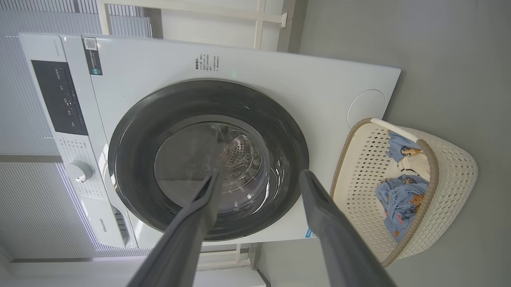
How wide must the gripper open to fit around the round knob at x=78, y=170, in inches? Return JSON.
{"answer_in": 2.0}
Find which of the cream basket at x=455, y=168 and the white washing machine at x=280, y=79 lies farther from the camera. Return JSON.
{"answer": "white washing machine"}
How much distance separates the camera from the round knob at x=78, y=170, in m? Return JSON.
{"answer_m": 0.432}
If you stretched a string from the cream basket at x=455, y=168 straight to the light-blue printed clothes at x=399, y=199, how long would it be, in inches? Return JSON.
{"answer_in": 4.9}
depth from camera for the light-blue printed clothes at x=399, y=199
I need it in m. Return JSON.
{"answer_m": 0.390}
